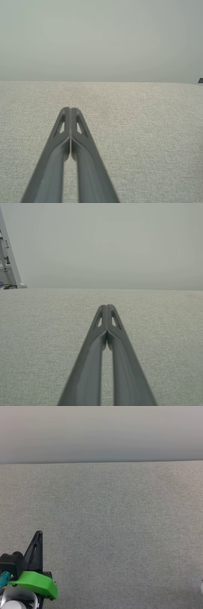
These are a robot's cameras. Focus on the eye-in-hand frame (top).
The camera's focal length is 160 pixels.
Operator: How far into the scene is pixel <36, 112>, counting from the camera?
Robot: Looks like 30.9 cm.
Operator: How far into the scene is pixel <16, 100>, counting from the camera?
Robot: Looks like 34.0 cm.
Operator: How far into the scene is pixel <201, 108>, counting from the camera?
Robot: Looks like 38.7 cm.
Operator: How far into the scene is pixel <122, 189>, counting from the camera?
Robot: Looks like 21.5 cm.
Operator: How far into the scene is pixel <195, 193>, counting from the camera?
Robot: Looks like 22.5 cm.
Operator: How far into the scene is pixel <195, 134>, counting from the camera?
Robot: Looks like 31.4 cm.
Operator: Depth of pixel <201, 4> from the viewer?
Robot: It's 52.7 cm away.
